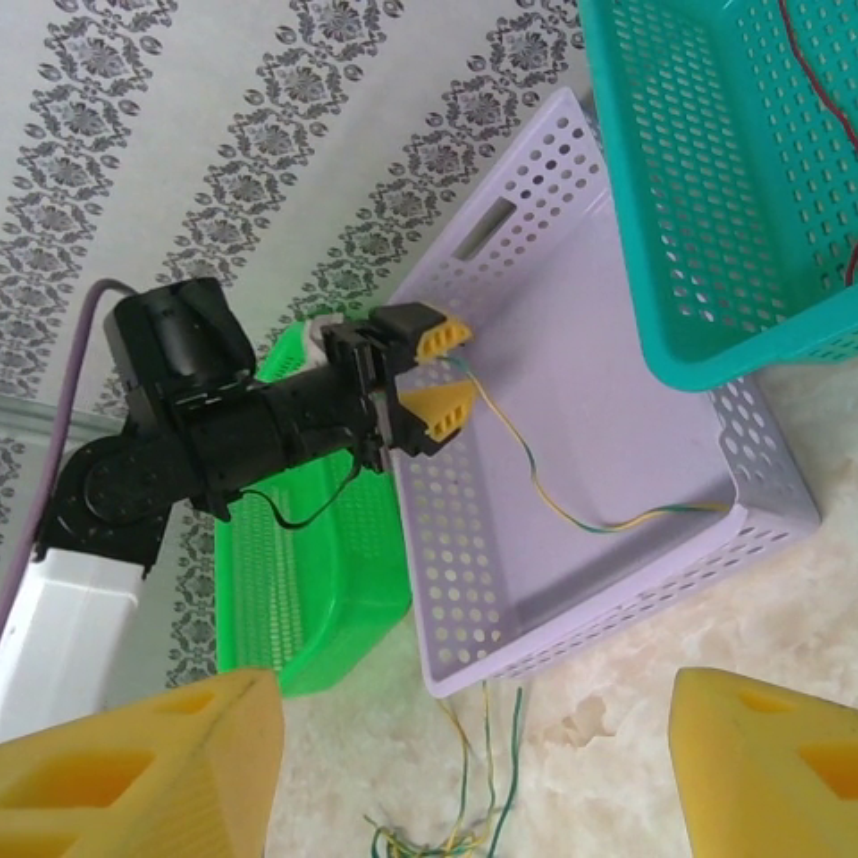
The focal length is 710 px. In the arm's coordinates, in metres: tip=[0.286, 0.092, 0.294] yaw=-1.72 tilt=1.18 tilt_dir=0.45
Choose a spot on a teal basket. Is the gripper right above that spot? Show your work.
Teal basket: pixel (740, 186)
Where the gripper would land: right of the picture
Error right in the picture ≈ -0.079 m
Error up in the picture ≈ 0.289 m
Picture right, in the arm's axes = (cos(yaw), sin(yaw)) = (cos(-1.72), sin(-1.72)) = (-0.149, -0.989)
Picture up, in the arm's axes = (-sin(yaw), cos(yaw)) = (0.989, -0.149)
Move = error right × picture right + error up × picture up = -0.079 × (-0.149, -0.989) + 0.289 × (0.989, -0.149) = (0.298, 0.035) m
Target = tip + move = (0.286, 0.092) + (0.298, 0.035) = (0.584, 0.127) m
Distance to move = √(0.298² + 0.035²) = 0.300 m
Lined up (within 0.02 m)? 0.300 ≥ 0.02, so no
